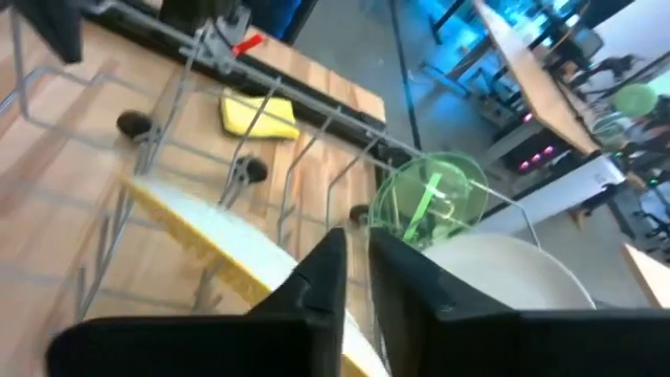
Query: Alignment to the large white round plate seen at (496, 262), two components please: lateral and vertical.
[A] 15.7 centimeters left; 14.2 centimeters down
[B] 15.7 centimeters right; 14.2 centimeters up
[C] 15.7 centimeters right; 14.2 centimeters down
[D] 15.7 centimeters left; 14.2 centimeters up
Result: [C]
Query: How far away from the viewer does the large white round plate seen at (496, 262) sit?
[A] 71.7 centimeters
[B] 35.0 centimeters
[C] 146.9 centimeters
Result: [B]
